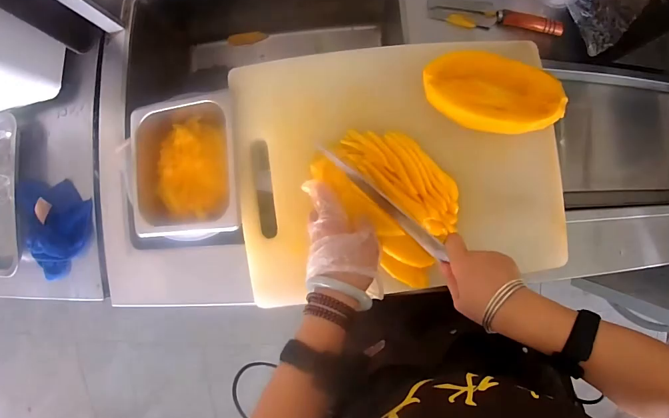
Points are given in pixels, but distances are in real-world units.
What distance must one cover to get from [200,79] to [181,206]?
343 millimetres

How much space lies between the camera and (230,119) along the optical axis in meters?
0.482

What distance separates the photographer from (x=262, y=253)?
481 mm

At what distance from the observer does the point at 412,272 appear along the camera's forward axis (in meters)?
0.474

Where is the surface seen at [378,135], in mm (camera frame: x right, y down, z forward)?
(50, -85, 463)

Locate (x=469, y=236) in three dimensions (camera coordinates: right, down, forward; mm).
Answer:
(160, 32, 466)

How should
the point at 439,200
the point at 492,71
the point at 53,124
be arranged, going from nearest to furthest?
1. the point at 492,71
2. the point at 439,200
3. the point at 53,124

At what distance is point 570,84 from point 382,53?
1.918 feet

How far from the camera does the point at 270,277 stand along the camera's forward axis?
482 millimetres

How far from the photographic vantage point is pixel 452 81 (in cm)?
41.3

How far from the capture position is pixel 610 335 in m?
0.287

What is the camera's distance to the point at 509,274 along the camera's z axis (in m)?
0.377

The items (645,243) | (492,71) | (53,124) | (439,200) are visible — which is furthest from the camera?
(645,243)

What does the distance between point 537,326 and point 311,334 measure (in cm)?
20.8

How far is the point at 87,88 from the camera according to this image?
52.9 centimetres

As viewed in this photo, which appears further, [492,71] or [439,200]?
[439,200]

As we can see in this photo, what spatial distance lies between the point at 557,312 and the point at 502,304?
0.054m

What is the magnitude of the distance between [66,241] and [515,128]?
62.8 centimetres

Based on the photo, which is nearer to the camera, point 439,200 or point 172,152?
point 439,200

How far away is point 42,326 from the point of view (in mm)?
1252

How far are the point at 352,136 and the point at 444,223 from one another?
5.80 inches

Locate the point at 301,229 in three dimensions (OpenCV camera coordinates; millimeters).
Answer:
(-39, 24, 481)
